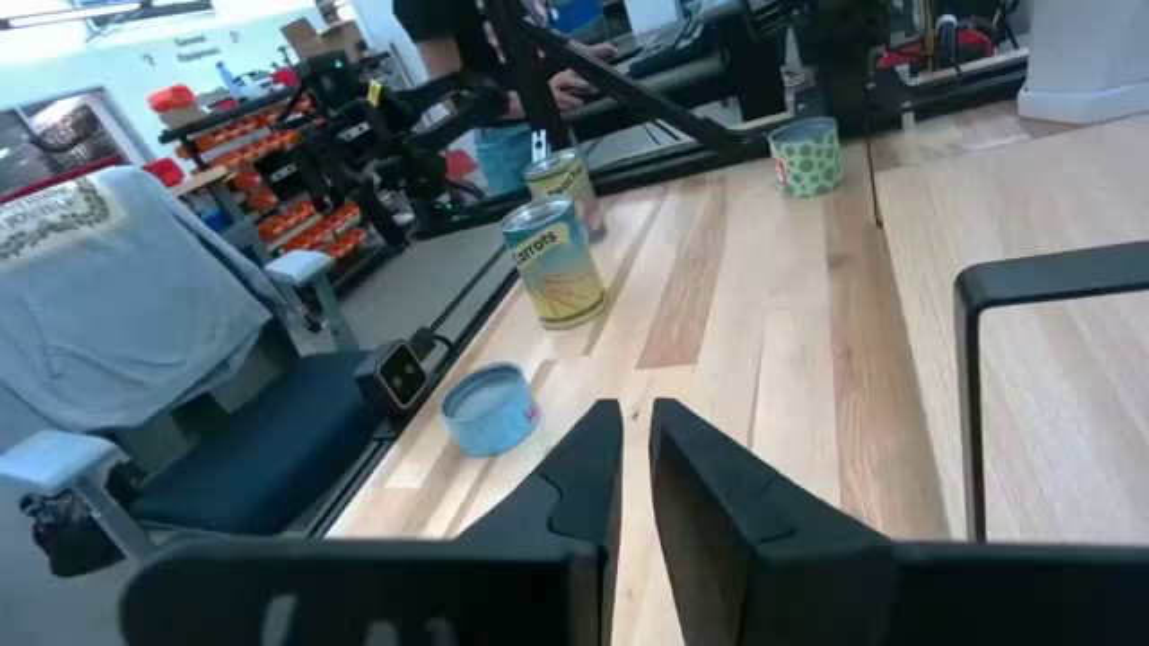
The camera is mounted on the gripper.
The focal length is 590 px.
What is the maximum extent of the silver-topped can at x=544, y=234 in mm? No need to be exact. Answer: around 113 millimeters
the blue-topped can at x=489, y=402, width
[mm] No need to be exact. Answer: Something like 57 millimeters.
open gripper how much for the silver-topped can at x=544, y=234 in mm? No need to be exact. Answer: It's about 63 millimeters across.
